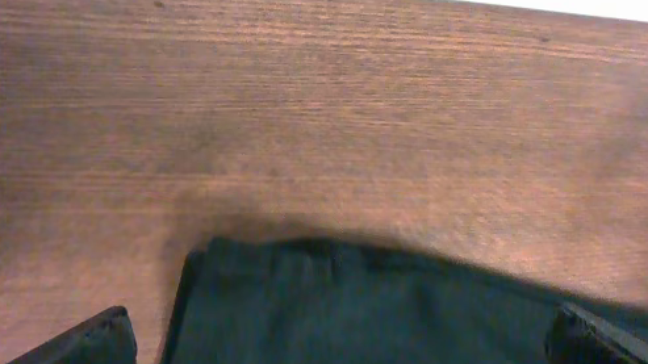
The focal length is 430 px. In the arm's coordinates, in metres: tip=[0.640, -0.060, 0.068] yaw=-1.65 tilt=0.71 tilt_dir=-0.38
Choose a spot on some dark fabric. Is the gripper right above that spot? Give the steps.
Dark fabric: at (324, 325)
Where the gripper would land: (293, 303)
Gap right in the picture: about 0.013 m
Gap up in the picture: about -0.008 m
Picture right, in the arm's axes = (cos(yaw), sin(yaw)) = (cos(-1.65), sin(-1.65)) = (-0.079, -0.997)
Picture up, in the arm's axes = (-sin(yaw), cos(yaw)) = (0.997, -0.079)
Move = gap right * picture right + gap up * picture up = 0.013 * (-0.079, -0.997) + (-0.008) * (0.997, -0.079) = (-0.009, -0.012) m
New position = tip + move = (0.640, -0.060) + (-0.009, -0.012) = (0.631, -0.072) m
Length of the move = sqrt((-0.009)^2 + (-0.012)^2) = 0.015 m
Lined up (within 0.02 m)? 0.015 < 0.02, so yes
